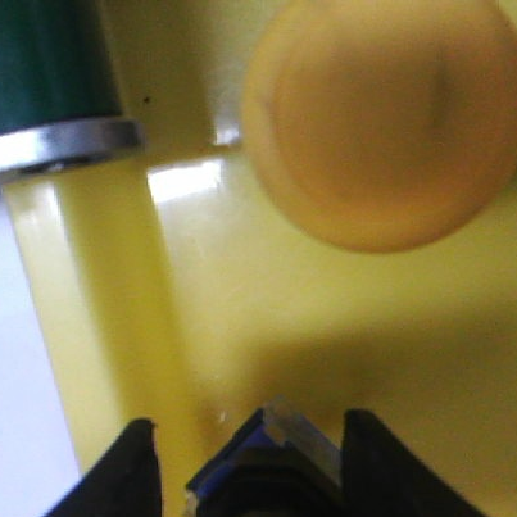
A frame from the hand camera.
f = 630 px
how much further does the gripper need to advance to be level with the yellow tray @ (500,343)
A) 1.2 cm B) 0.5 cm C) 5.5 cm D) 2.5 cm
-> C) 5.5 cm
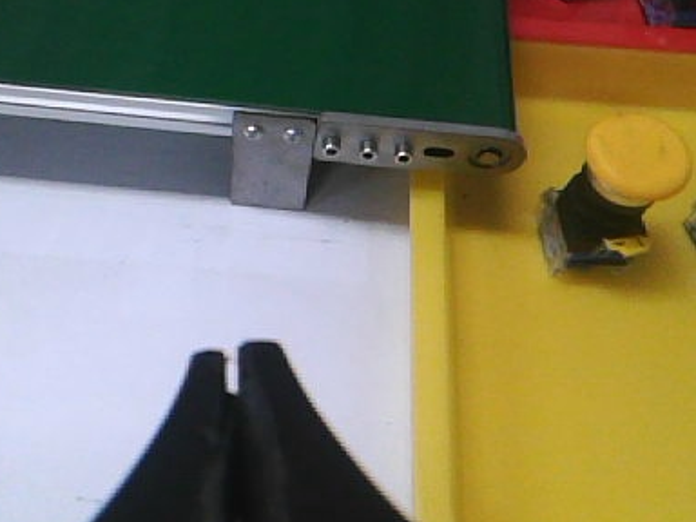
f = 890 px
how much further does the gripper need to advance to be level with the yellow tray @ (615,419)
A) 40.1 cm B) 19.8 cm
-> B) 19.8 cm
